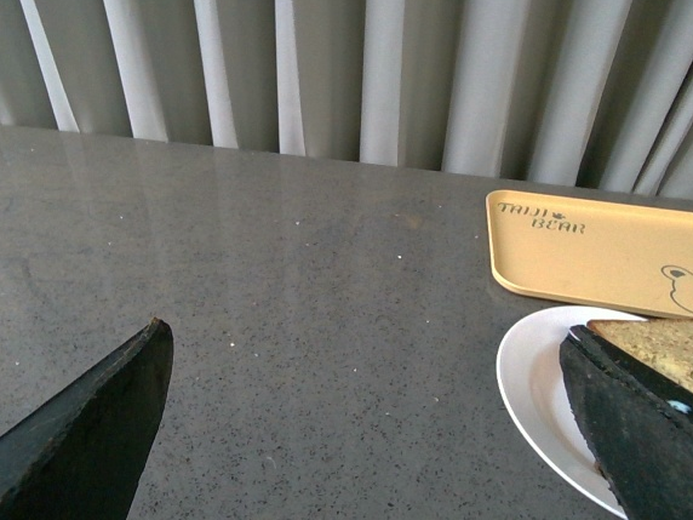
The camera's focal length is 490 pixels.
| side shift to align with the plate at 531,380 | right by 16 centimetres |
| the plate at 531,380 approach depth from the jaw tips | 19 centimetres |
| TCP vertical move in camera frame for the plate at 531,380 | down |
